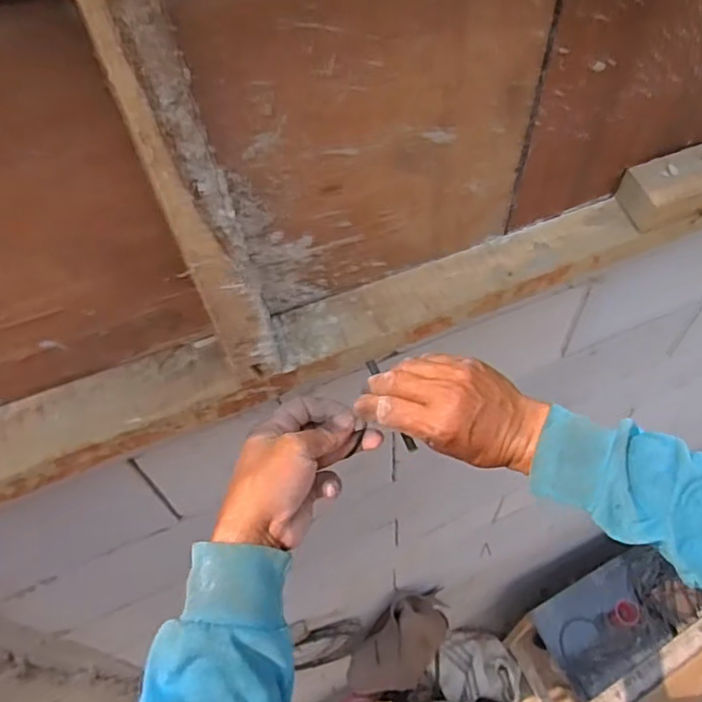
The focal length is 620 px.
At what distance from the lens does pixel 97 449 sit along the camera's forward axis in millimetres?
518

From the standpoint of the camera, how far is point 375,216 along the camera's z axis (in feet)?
1.705

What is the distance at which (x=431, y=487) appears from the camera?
1256 millimetres

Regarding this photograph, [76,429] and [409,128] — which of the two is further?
[76,429]

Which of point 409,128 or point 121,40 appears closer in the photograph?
point 121,40

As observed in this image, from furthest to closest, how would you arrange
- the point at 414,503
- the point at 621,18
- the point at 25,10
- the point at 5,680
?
1. the point at 414,503
2. the point at 5,680
3. the point at 621,18
4. the point at 25,10

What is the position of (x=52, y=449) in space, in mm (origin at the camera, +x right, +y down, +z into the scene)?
(-215, 74, 504)

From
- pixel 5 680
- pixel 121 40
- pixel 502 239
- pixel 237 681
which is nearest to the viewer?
pixel 121 40

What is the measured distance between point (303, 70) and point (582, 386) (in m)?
0.845

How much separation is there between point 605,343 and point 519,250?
0.480m

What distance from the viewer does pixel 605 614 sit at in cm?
228.6

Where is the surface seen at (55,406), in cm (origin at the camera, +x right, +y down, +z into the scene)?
(-22.1, 4.3, 52.3)

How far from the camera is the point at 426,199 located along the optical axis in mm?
524

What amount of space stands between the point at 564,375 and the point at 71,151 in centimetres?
82.5

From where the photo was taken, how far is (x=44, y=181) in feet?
1.314

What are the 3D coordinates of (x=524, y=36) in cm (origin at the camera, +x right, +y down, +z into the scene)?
(12.4, -22.0, 42.6)

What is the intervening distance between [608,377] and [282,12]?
3.021 ft

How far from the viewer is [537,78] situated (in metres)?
0.457

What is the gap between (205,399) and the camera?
0.528 metres

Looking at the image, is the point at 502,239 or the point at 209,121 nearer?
the point at 209,121

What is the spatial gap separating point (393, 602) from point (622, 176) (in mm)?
1425

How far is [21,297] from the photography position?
0.453 m

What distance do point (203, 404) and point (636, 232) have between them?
0.437 meters
